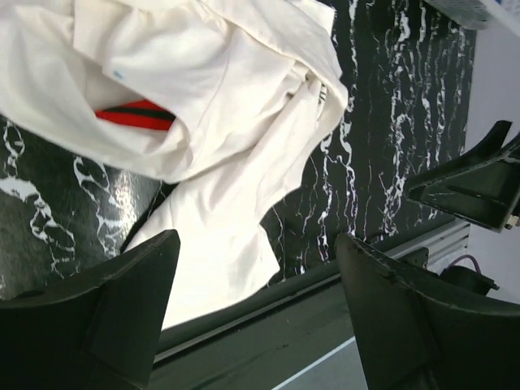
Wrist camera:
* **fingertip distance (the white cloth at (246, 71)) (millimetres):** 194
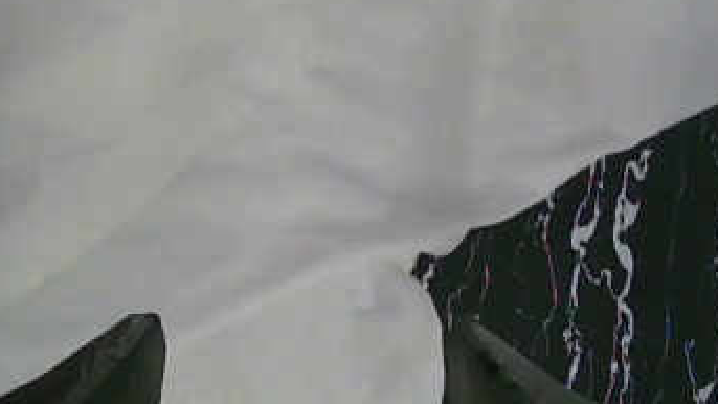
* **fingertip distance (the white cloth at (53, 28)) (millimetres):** 201
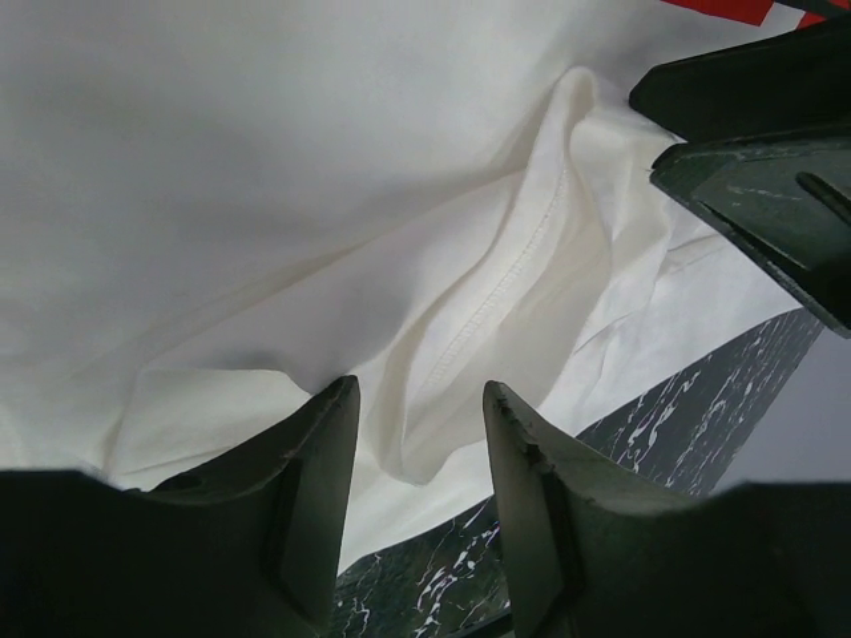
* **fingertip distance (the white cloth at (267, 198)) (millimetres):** 66
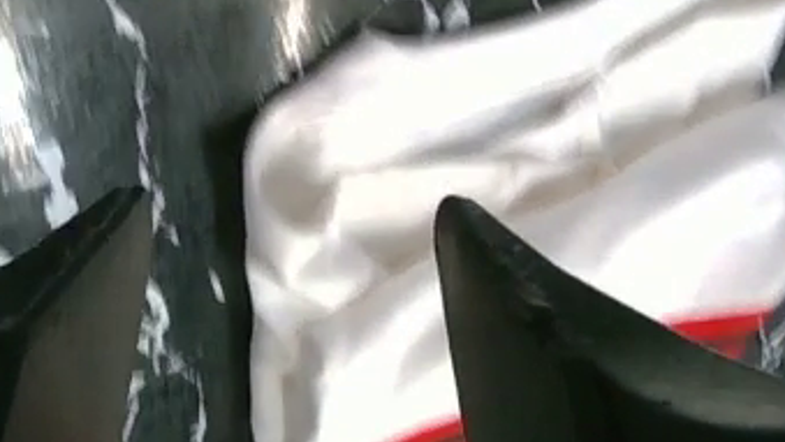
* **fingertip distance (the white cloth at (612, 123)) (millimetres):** 209
